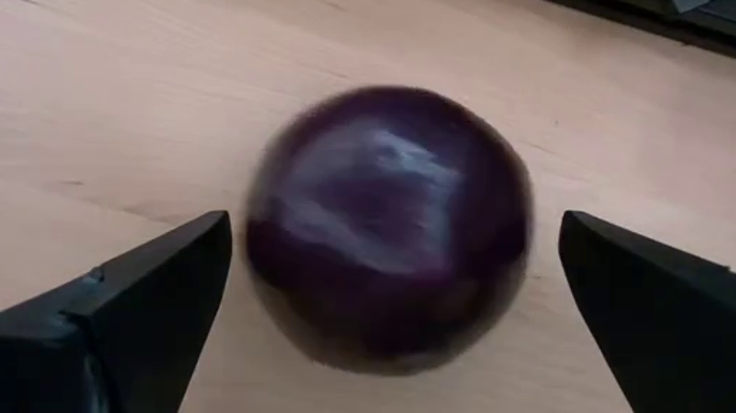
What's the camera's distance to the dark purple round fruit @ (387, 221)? 89 millimeters
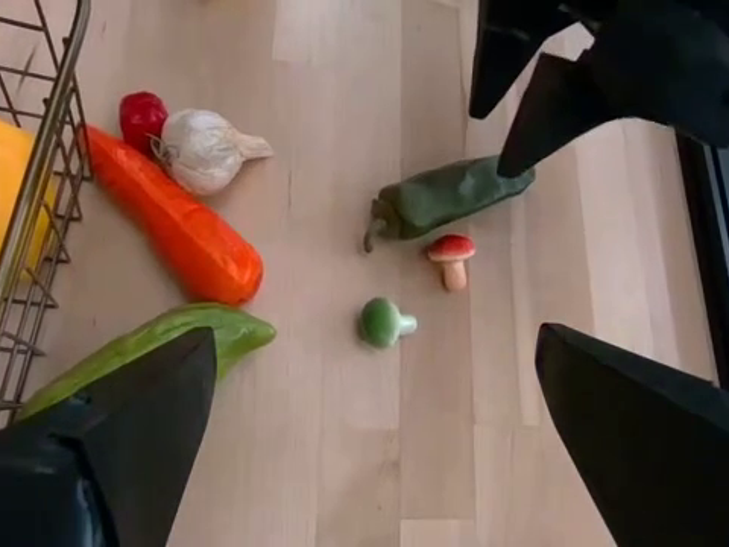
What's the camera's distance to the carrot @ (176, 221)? 262 millimeters
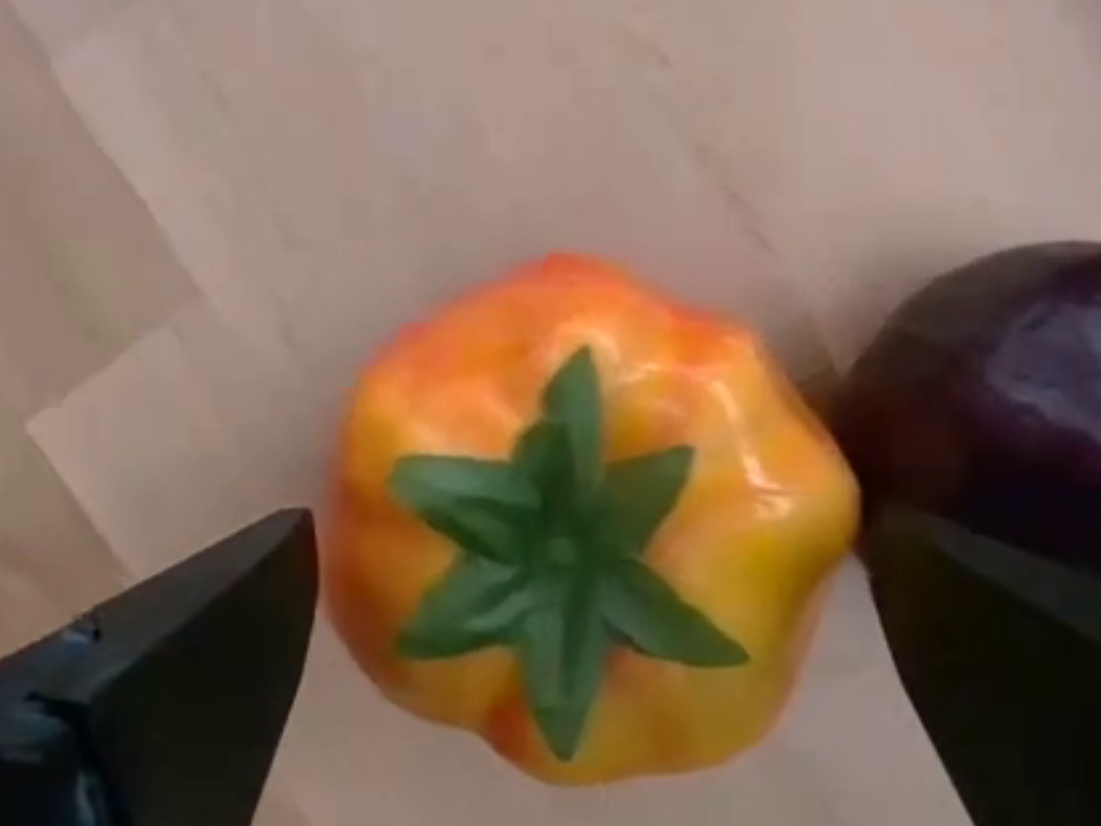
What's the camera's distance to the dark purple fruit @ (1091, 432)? 114 millimeters
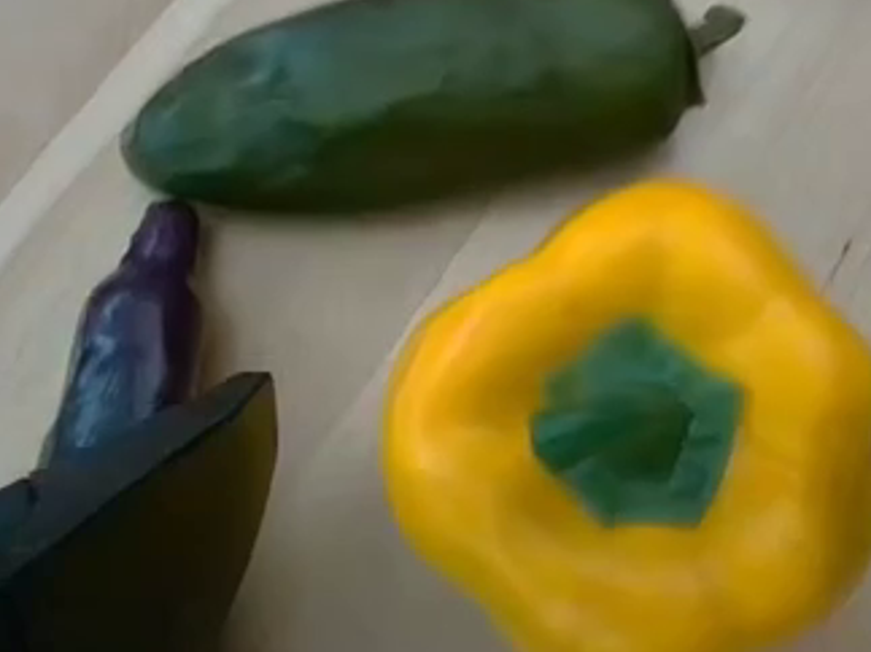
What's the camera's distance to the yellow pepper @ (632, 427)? 117 millimeters
